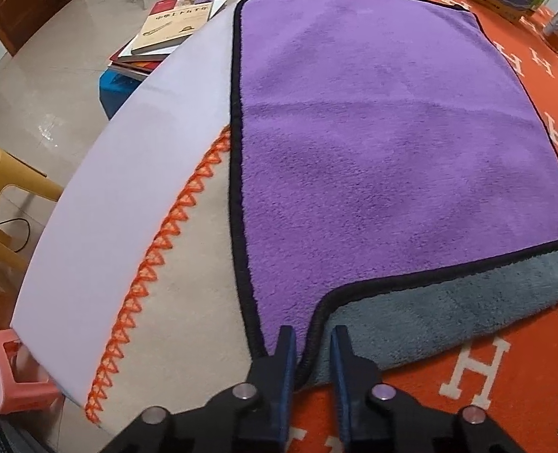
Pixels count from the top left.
| depth at pixel 153,228 | 15.5 cm |
| pixel 395,127 depth (from camera) | 17.3 cm |
| farthest of pixel 548,234 and pixel 523,401 | pixel 548,234 |
| far object pixel 459,278 vs pixel 209,159 | pixel 209,159 |
| pixel 435,252 range from camera | 14.7 cm |
| Euclidean distance pixel 435,252 to pixel 209,159 | 13.9 cm |
